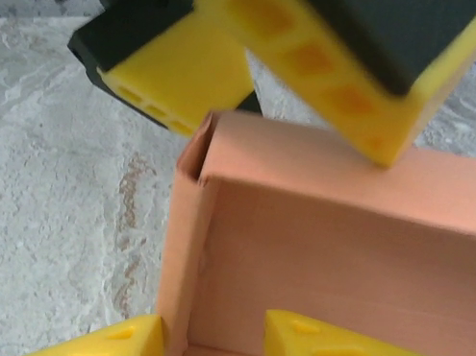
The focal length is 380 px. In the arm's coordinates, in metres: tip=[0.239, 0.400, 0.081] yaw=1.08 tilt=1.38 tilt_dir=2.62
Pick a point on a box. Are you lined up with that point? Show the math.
Box: pixel (396, 255)
Spot straight below the gripper: (213, 330)
Error right in the picture ~ 0.058 m
Error up in the picture ~ 0.028 m
Picture right, in the arm's axes = (cos(yaw), sin(yaw)) = (cos(1.08), sin(1.08)) = (0.471, 0.882)
Picture up, in the arm's axes = (-sin(yaw), cos(yaw)) = (-0.882, 0.471)
Move = error right * picture right + error up * picture up = 0.058 * (0.471, 0.882) + 0.028 * (-0.882, 0.471) = (0.003, 0.064) m
New position = tip + move = (0.239, 0.400) + (0.003, 0.064) = (0.242, 0.464) m
Distance to move = sqrt(0.003**2 + 0.064**2) = 0.064 m
Lined up (within 0.02 m)? 0.064 >= 0.02, so no
